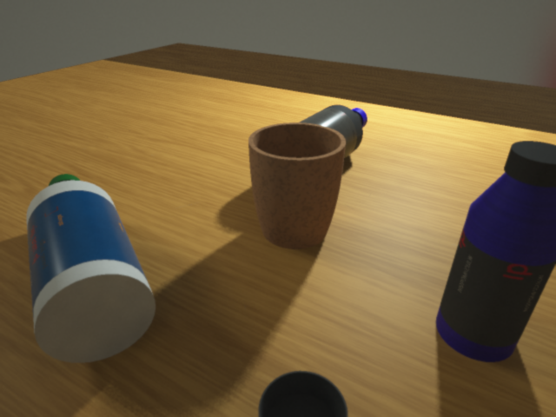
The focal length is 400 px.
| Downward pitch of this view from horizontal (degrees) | 32 |
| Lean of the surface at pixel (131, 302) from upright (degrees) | 0 |
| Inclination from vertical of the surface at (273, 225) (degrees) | 10 |
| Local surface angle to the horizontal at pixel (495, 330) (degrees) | 90 |
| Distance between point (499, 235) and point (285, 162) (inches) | 6 |
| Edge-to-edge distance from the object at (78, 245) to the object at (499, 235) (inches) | 8 |
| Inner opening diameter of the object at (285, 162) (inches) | 3 |
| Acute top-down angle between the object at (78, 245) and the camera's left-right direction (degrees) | 60 |
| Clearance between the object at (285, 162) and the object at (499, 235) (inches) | 4 |
